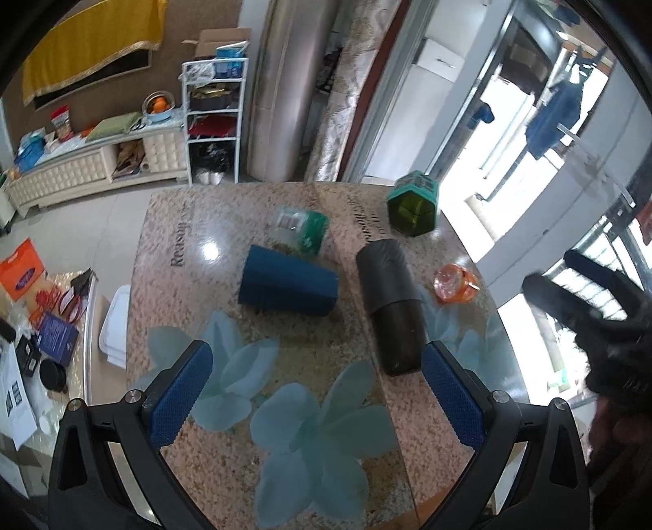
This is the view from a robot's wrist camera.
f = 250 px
stone table visible? (Y/N)
Y

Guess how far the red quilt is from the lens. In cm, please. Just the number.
not in frame

10 cm: is the surface at 168,410 farther than that from the camera? (Y/N)
N

Compared with the surface at 330,316, is the surface at 111,342 farther from the camera? (Y/N)
Y

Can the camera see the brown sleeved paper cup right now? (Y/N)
N

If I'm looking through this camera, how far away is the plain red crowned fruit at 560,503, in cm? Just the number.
not in frame

